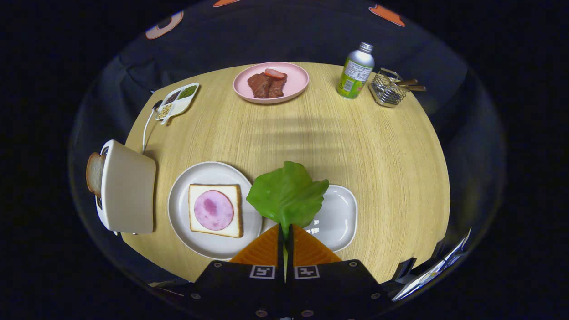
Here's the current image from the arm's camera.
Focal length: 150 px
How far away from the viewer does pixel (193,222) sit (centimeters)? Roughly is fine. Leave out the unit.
22
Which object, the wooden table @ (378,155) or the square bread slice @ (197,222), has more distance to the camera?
wooden table
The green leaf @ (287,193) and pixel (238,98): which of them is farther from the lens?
pixel (238,98)
